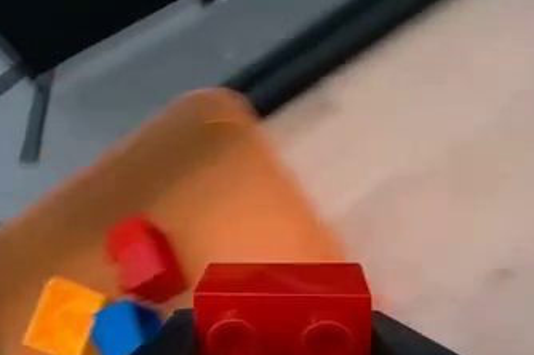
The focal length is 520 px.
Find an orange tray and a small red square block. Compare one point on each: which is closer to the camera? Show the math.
Orange tray: at (194, 171), depth ≈ 25.2 cm
Small red square block: at (151, 279), depth ≈ 22.3 cm
Depths: 22.3 < 25.2
Answer: small red square block
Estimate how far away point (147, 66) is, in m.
1.395
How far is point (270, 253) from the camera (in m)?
0.242
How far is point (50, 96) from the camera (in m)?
1.487
